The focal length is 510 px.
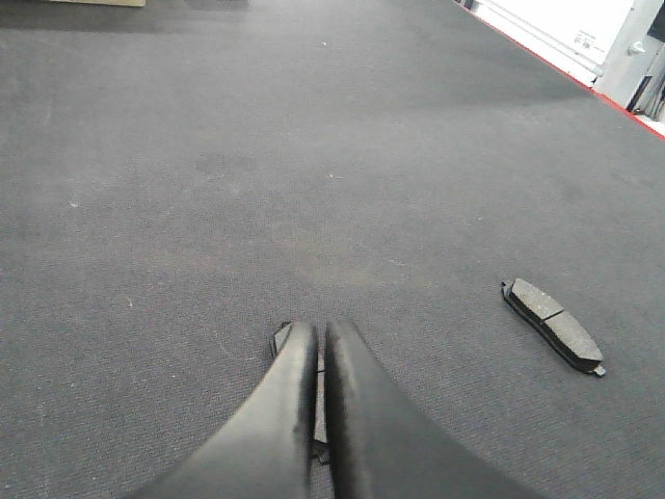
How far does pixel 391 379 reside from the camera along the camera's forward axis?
0.086m

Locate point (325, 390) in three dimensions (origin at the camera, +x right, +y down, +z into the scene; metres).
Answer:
(0.002, 0.037, 0.117)

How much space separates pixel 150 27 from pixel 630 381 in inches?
32.52

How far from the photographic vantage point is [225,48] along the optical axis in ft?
2.757

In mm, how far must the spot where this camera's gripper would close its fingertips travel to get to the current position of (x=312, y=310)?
326

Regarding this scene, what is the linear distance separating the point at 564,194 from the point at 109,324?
0.522 meters

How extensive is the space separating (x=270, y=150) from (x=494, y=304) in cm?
31.4

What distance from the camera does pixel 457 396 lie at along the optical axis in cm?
40.3

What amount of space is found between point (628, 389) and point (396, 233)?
24.8cm

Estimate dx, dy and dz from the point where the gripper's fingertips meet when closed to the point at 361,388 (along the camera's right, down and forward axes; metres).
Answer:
(0.007, -0.003, -0.036)

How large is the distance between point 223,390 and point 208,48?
2.032ft

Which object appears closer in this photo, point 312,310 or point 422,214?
point 312,310

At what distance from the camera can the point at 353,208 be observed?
0.565 meters

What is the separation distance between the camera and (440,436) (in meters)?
0.070

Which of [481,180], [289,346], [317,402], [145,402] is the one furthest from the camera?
[481,180]

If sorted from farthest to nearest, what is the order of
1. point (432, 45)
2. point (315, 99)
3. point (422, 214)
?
point (432, 45) > point (315, 99) > point (422, 214)

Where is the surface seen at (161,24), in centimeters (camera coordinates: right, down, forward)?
(-26.4, -34.0, 86.9)

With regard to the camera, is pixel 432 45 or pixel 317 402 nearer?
pixel 317 402

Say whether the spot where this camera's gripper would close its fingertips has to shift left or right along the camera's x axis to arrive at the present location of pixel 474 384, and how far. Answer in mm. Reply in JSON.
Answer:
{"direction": "right", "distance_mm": 125}

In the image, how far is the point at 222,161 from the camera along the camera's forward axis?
0.593 metres

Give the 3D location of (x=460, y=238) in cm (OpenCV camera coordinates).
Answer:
(15.4, 1.3, 55.6)

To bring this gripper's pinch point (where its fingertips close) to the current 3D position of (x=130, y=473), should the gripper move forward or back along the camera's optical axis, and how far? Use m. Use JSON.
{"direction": "forward", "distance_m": 0.199}

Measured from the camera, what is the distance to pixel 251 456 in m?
0.066

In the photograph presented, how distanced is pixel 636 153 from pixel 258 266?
61.1 cm

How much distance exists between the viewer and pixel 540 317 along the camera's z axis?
46.7cm

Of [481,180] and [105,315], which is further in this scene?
[481,180]

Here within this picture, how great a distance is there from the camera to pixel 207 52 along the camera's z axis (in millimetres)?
818
